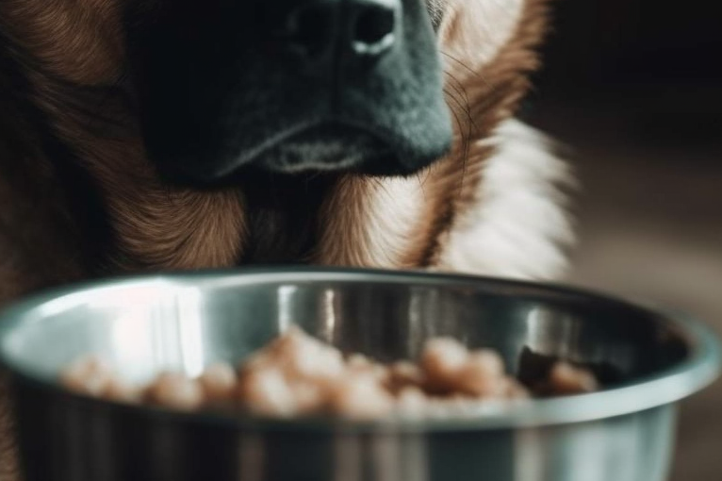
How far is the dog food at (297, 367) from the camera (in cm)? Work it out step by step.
Endpoints: (77, 364), (597, 384)
True size ≈ 13.4 cm
Size in pixels = √((597 - 77)² + (384 - 364)²) = 520 px
Focal length ≈ 2630 px
Depth = focal length · true size / size in pixels = 2630 · 13.4 / 520 = 67.8 cm
